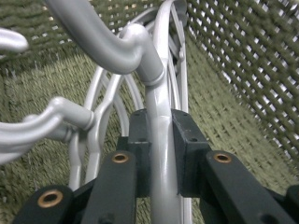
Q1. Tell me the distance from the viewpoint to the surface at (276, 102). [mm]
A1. Approximately 215 millimeters

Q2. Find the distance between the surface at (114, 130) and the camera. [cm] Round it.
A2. Approximately 21 centimeters

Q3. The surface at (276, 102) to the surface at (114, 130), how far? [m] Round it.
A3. Approximately 0.17 meters

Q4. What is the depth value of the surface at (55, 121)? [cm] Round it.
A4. Approximately 9 centimeters

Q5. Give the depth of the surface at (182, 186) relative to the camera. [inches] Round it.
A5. Approximately 3 inches

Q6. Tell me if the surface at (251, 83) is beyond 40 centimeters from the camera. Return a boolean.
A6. False

